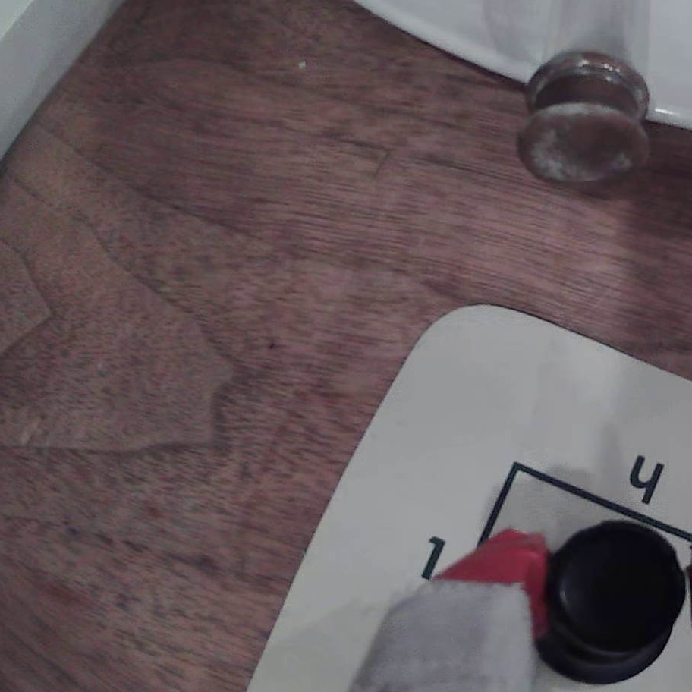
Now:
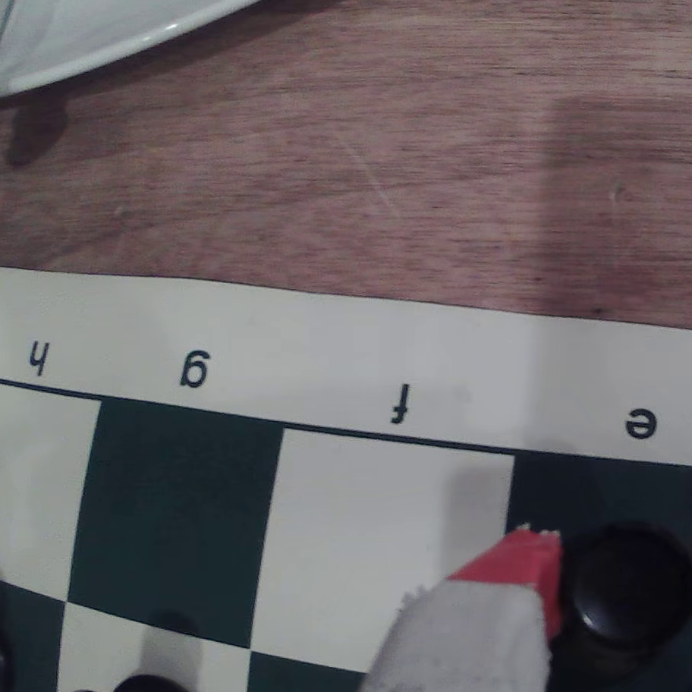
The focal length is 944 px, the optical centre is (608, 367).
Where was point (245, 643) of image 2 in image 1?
out of view
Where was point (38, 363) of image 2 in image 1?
[644, 485]
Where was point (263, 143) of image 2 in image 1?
out of view
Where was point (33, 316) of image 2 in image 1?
[633, 419]
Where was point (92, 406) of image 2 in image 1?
out of view
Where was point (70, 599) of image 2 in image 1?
out of view
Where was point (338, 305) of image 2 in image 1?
out of view
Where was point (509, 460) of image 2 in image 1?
out of view
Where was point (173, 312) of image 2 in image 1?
out of view
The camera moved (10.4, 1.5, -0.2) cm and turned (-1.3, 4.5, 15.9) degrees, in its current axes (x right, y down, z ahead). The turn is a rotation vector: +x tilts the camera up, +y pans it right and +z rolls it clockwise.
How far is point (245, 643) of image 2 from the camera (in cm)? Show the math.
In image 1: out of view, so can't triangulate
Depth by eye ≈ 12.9 cm
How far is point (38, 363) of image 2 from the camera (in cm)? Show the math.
In image 1: (644, 485)
Lens distortion: too large to triangulate
Depth by eye ≈ 14.3 cm
